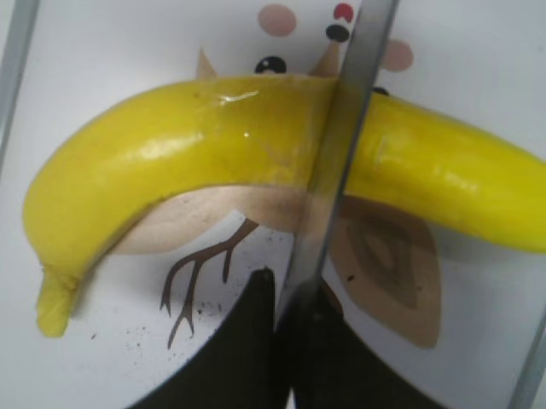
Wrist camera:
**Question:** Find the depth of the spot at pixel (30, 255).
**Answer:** 0.140 m

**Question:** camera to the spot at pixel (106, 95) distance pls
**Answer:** 0.136 m

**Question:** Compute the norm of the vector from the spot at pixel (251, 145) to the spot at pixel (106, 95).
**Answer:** 0.060 m

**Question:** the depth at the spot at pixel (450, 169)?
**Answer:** 0.111 m

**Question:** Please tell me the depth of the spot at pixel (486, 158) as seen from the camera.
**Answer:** 0.111 m

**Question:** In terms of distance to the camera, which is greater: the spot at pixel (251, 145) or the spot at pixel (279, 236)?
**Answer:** The spot at pixel (279, 236)

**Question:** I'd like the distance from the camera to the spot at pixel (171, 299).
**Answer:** 0.143 m

